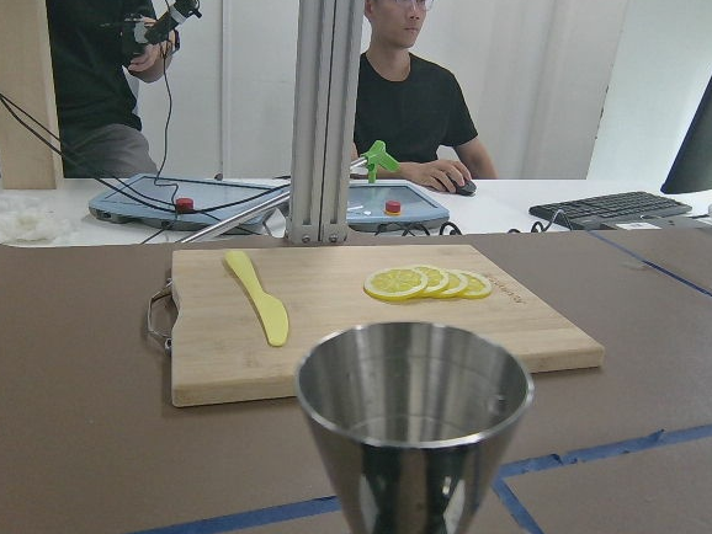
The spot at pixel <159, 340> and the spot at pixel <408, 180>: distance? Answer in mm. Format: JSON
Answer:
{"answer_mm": 1081}
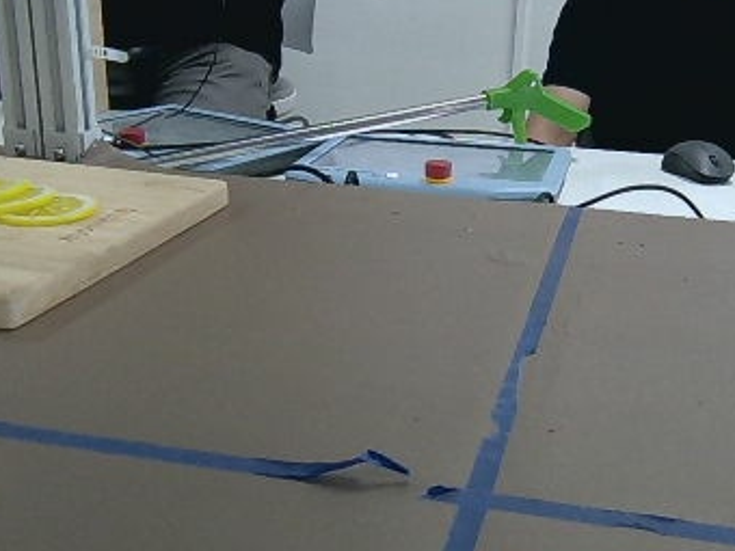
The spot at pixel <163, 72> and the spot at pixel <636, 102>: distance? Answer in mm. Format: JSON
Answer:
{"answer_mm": 774}
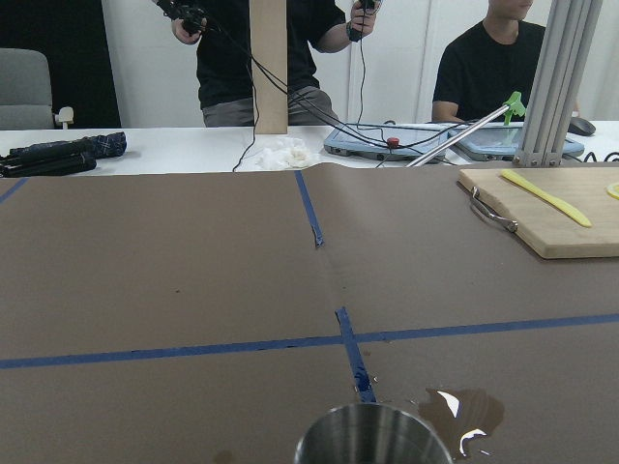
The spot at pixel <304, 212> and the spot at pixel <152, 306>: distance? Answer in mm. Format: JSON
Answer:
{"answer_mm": 241}
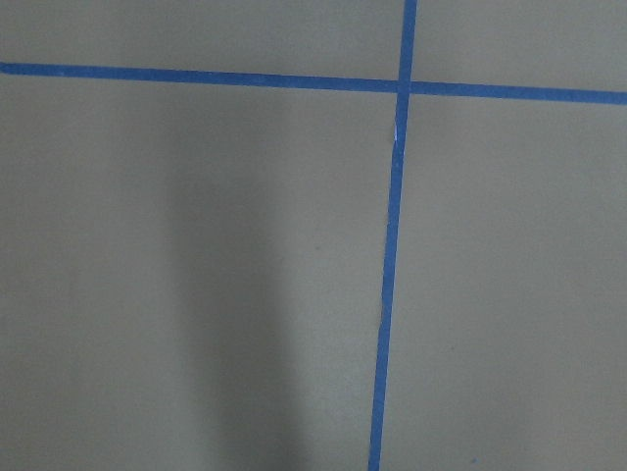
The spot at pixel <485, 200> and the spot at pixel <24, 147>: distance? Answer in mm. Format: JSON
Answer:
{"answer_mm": 399}
